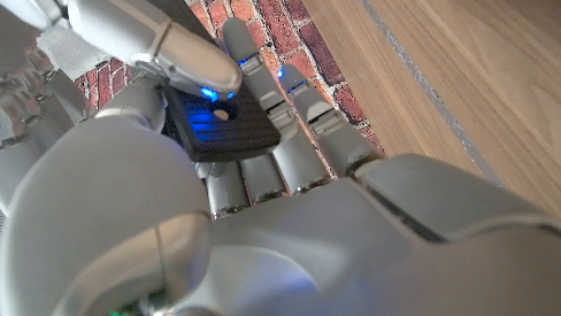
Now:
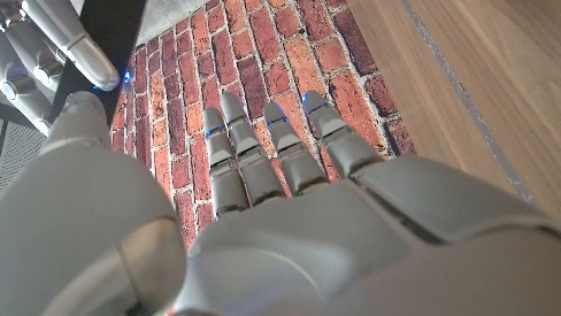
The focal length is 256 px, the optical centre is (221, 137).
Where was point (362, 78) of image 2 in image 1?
[330, 88]
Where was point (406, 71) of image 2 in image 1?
[374, 80]
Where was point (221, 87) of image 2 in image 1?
hidden
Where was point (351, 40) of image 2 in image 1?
[317, 52]
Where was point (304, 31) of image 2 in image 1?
[271, 44]
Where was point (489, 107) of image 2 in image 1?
[465, 112]
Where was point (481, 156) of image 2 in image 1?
[457, 161]
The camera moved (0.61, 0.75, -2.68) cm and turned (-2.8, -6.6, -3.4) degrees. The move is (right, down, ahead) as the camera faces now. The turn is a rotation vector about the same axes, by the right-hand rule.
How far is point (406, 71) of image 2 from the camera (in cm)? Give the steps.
Same point in image 1: (374, 80)
Lens distortion: small
With the camera's turn undone = (374, 80) rotated by (2.8, 6.6, 3.4) degrees = (423, 72)
Shift in x = 423 - 406 = 17 px
Pixels from centre = 423 - 221 = 202 px
Depth = (focal length * move right - pixels from centre * move ahead) / shift = (256 * 0.61 - 202 * (-2.68)) / 17 = (156.16 - (-541.36)) / 17 = 697.52 / 17 = 41.0 cm
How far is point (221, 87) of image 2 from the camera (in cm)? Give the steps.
Same point in image 1: hidden, so can't triangulate
Depth by eye ~ 76.4 cm
